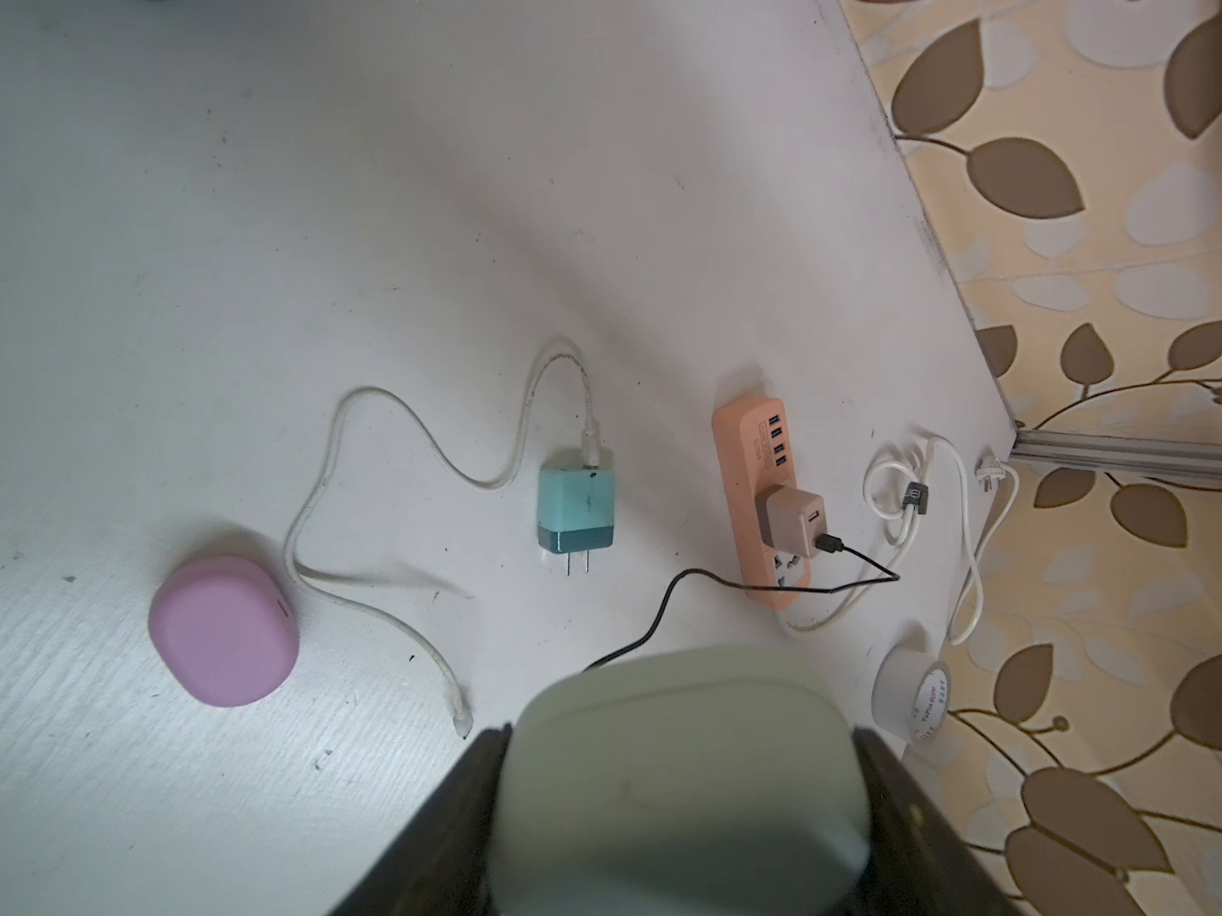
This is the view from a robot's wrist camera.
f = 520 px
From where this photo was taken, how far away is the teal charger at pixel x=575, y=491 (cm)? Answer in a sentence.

From where the picture was taken, the teal charger at pixel x=575, y=491 is about 29.6 cm away.

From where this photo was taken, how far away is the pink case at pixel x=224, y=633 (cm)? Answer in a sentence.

From where the picture was taken, the pink case at pixel x=224, y=633 is about 20.8 cm away.

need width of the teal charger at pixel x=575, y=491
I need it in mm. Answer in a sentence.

The teal charger at pixel x=575, y=491 is roughly 44 mm across.

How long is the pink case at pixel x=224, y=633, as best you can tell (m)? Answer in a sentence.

The maximum extent of the pink case at pixel x=224, y=633 is roughly 0.059 m.

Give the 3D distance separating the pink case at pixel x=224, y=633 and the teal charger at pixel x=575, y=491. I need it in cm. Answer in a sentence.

Going straight from the pink case at pixel x=224, y=633 to the teal charger at pixel x=575, y=491 covers 15.9 cm.

